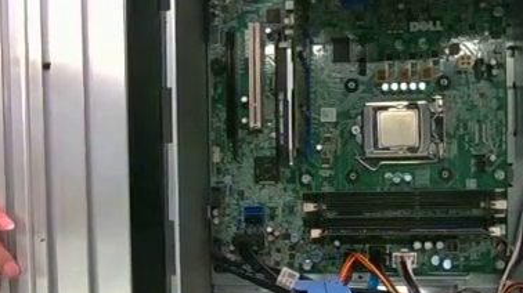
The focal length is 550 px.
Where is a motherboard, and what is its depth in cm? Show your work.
Position in the image: (359, 114)
Opposite edges: (211, 127), (507, 131)
Span in pixels = √((507 − 211)² + (131 − 127)²) = 296 px
Real span ≈ 24.5 cm
Depth = focal length × real span ÷ span in pixels = 550 × 24.5 ÷ 296 = 45.5 cm
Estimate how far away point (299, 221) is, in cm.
46.2
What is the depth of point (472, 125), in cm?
44.8
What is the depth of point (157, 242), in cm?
31.2
